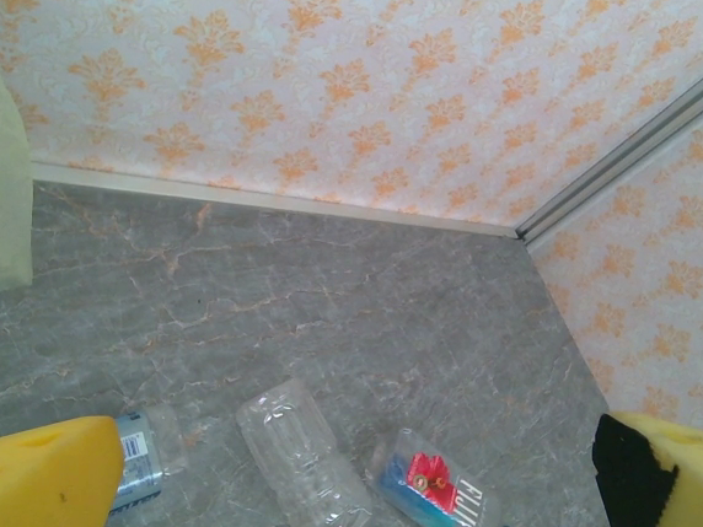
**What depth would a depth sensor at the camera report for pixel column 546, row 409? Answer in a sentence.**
I'd say 24.5 inches.

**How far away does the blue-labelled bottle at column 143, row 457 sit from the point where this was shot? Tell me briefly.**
Around 12.1 inches.

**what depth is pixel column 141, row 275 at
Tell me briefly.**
Depth: 17.3 inches.

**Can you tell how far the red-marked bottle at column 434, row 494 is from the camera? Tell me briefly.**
Around 16.1 inches.

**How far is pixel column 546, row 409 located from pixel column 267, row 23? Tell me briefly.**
Roughly 21.7 inches in a straight line.

